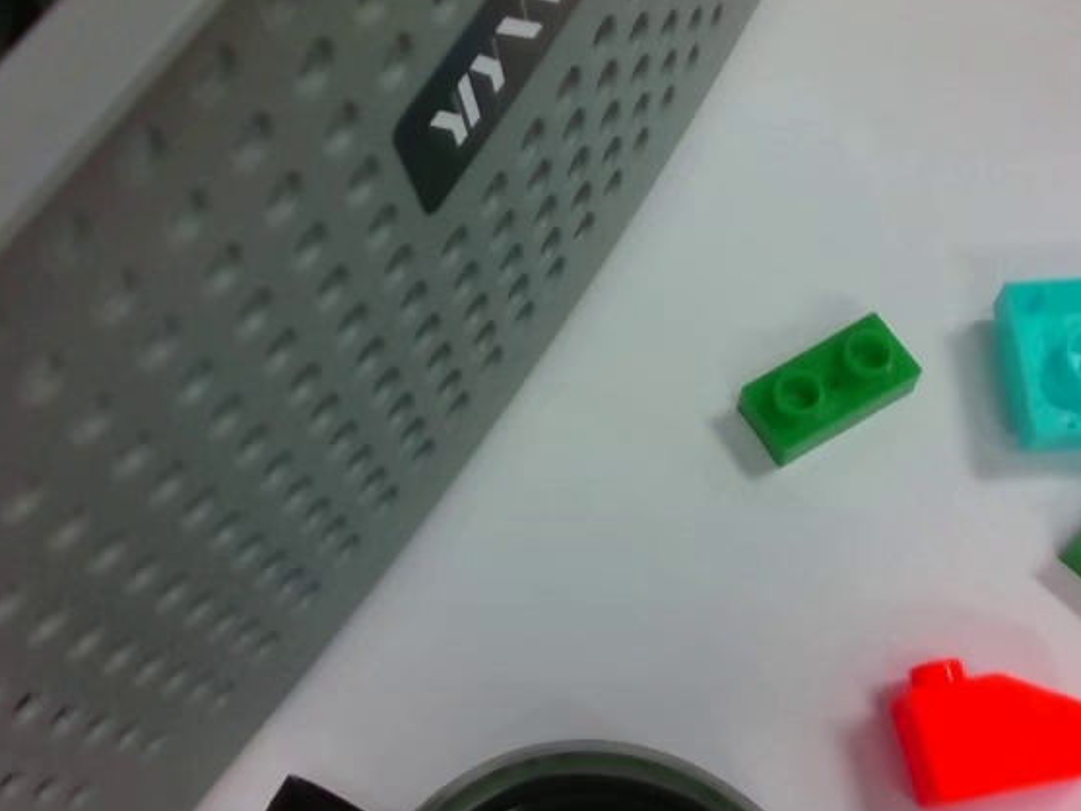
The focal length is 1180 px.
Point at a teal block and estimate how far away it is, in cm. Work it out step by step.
Position in the image: (1062, 330)
Opposite edges: (1062, 280), (1062, 447)
Span in the image = 447 − 280 = 167 px
True span ≈ 3.3 cm
Depth = focal length × true span ÷ span in the image = 1180 × 3.3 ÷ 167 = 23.3 cm
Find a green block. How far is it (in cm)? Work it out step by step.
Position in the image: (860, 369)
Opposite edges: (756, 430), (902, 345)
Span in the image = √((902 − 756)² + (430 − 345)²) = 169 px
True span ≈ 3.2 cm
Depth = focal length × true span ÷ span in the image = 1180 × 3.2 ÷ 169 = 22.3 cm
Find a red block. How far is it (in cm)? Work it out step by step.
Position in the image: (988, 734)
Opposite edges: (996, 673), (1019, 787)
Span in the image = √((1019 − 996)² + (787 − 673)²) = 116 px
True span ≈ 1.9 cm
Depth = focal length × true span ÷ span in the image = 1180 × 1.9 ÷ 116 = 19.3 cm
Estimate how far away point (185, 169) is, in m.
0.11
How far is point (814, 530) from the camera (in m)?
0.23
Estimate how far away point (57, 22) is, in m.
0.09
